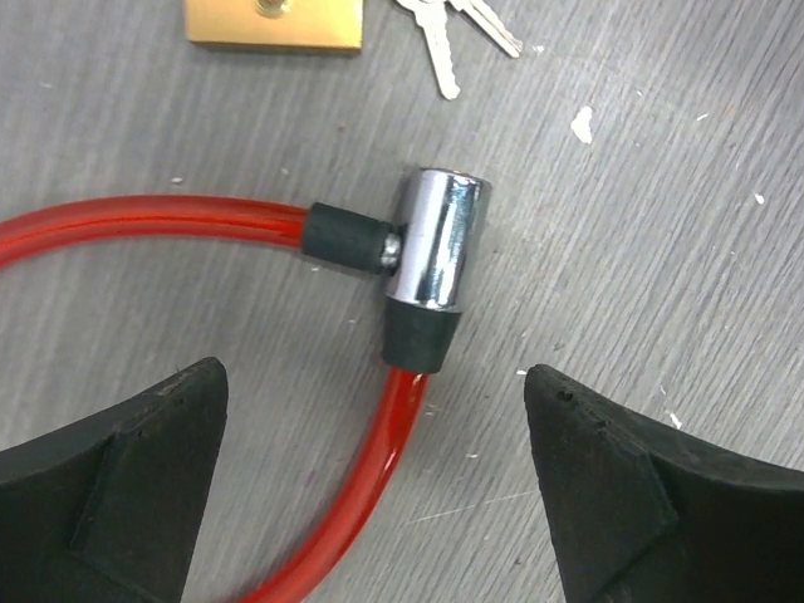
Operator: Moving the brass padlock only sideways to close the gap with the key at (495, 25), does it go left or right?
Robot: Right.
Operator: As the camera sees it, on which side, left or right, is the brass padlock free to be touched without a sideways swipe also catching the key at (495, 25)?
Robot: Left.
